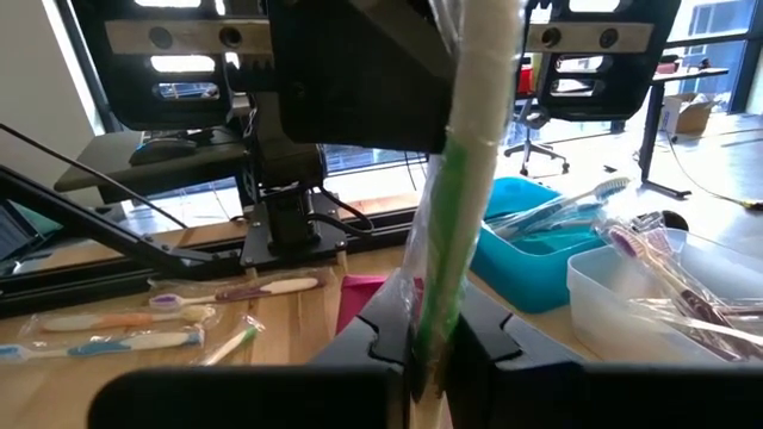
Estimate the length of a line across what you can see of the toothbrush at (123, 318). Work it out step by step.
Physical size ≈ 18.0 cm
Opposite edges: (43, 324), (214, 312)
Size in the image = √((214 - 43)² + (324 - 312)²) = 171 px
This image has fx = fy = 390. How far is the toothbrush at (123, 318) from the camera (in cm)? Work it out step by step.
Distance = focal length × physical size / size in the image = 390 × 18.0 / 171 = 41.1 cm
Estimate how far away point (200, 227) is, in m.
0.603
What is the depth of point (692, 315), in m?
0.262
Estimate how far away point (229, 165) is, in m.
0.788
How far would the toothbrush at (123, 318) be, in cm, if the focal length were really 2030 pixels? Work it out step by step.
Distance = focal length × physical size / size in the image = 2030 × 18.0 / 171 = 213.7 cm
